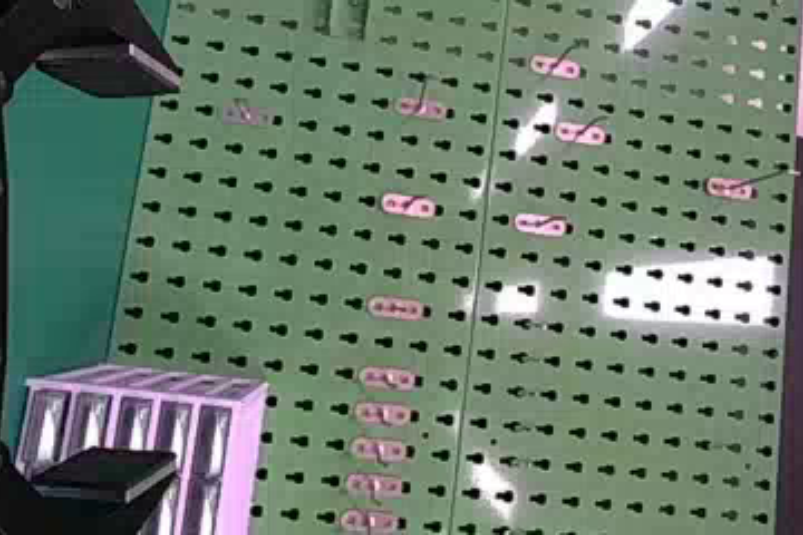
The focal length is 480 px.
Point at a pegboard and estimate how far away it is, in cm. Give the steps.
Pixel: (585, 339)
Edge pixels: (126, 267), (786, 267)
Size in pixels = 786 - 126 = 660 px
True size ~ 99.2 cm
Distance from the camera = focal length * true size / size in pixels = 480 * 99.2 / 660 = 72.1 cm
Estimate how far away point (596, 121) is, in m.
0.738
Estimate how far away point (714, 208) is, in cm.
74.9
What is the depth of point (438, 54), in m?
0.728
